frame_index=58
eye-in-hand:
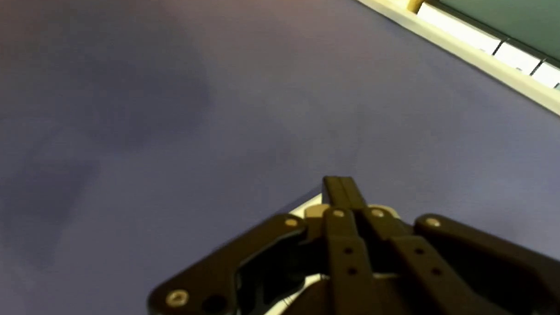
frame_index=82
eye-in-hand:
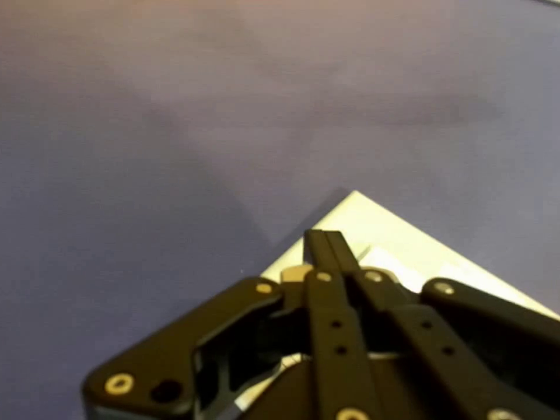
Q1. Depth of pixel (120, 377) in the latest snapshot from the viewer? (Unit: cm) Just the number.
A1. 8.5

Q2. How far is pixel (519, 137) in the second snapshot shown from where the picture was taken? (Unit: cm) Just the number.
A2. 29.0

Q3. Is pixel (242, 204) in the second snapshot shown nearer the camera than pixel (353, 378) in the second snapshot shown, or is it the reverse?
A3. pixel (353, 378) in the second snapshot shown

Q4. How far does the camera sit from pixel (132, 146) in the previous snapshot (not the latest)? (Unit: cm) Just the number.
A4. 30.0

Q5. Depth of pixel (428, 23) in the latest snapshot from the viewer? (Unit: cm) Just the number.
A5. 37.4

